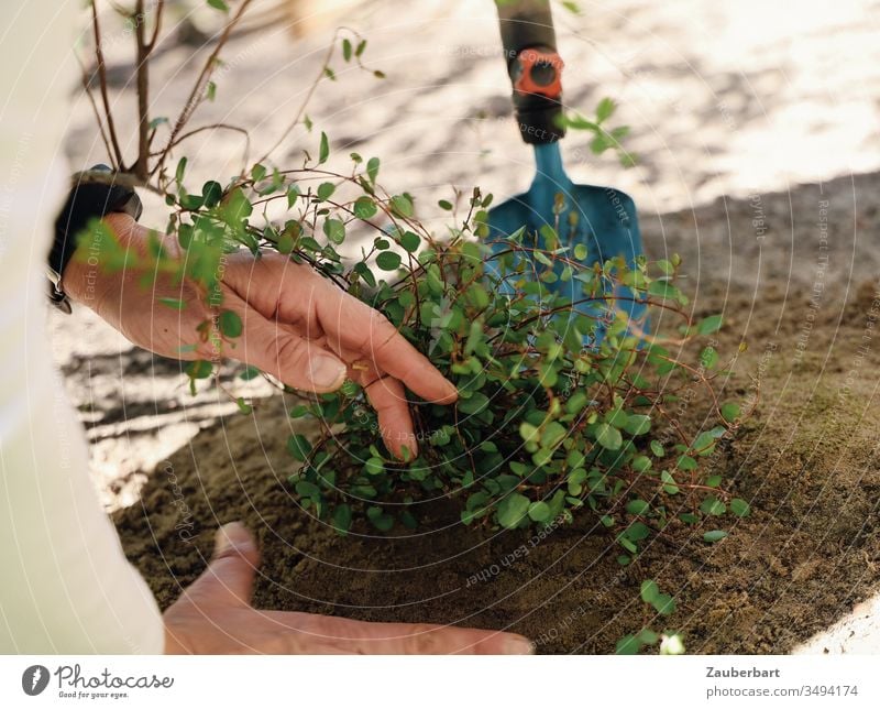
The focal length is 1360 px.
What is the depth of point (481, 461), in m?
0.584
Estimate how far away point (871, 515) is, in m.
0.570
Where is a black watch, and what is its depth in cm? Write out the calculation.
Pixel: (79, 219)
Edges: (48, 296), (112, 172)
Apparent size = √((112 − 48)² + (296 − 172)²) = 140 px
Actual size ≈ 6.0 cm
Distance = focal length × actual size ÷ apparent size = 1360 × 6.0 ÷ 140 = 58.3 cm
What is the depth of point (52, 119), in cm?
60.0
